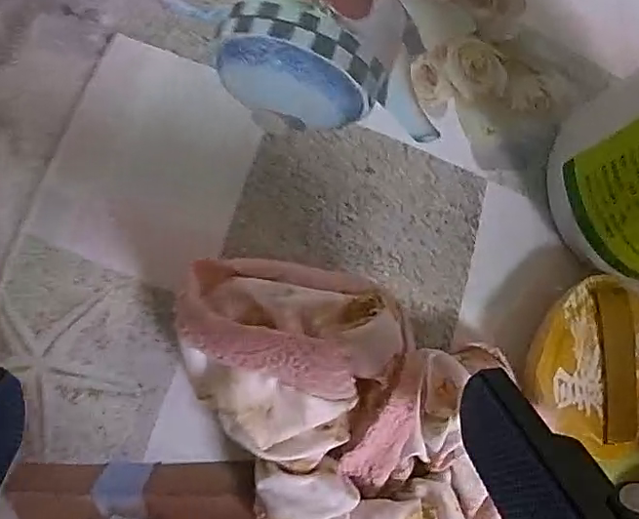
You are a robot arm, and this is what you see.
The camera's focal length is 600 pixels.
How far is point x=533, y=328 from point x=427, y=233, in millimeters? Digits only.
43

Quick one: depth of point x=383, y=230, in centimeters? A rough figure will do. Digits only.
16

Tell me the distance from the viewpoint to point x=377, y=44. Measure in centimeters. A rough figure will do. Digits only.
17

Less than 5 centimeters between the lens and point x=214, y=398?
no

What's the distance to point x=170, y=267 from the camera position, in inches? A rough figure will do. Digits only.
6

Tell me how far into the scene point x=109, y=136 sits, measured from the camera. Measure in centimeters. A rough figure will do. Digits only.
15

